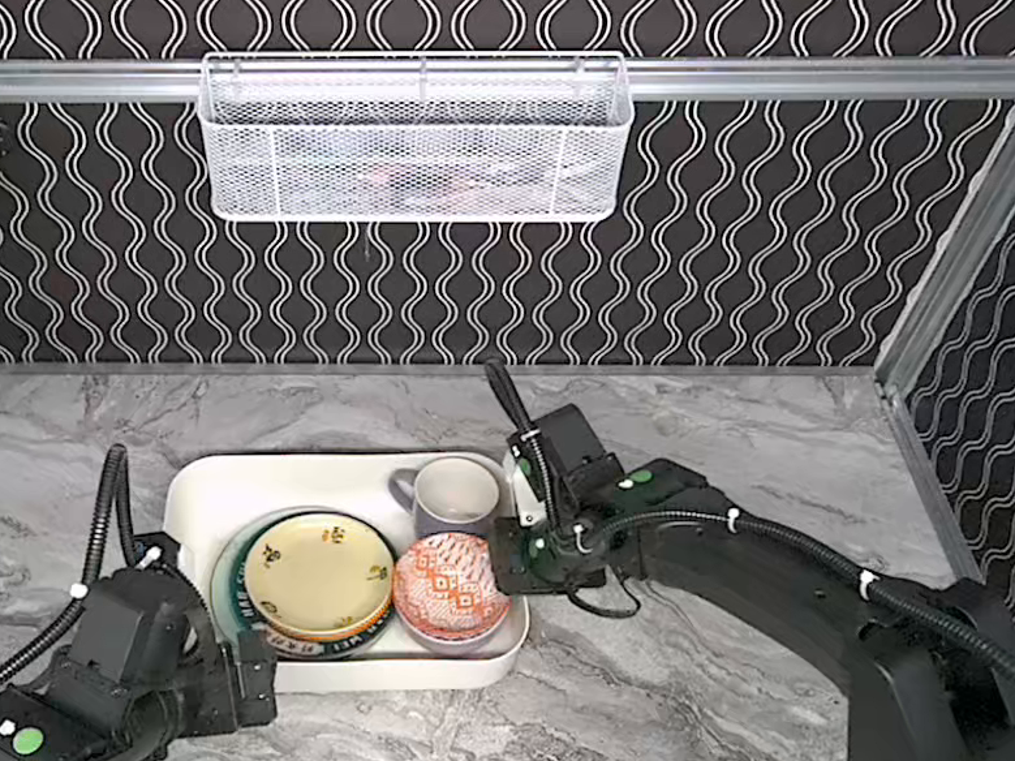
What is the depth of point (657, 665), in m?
0.978
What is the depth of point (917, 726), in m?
0.493
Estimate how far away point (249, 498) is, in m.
1.078
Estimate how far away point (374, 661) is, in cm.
95.5
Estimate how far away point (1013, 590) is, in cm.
103.6
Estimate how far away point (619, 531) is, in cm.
66.4
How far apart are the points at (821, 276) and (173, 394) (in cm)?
79.7
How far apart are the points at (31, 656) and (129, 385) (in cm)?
67.9
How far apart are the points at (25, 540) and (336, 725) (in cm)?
41.1
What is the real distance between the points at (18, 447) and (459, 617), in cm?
57.1
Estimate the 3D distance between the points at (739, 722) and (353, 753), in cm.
37.2
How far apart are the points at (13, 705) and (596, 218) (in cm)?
68.0
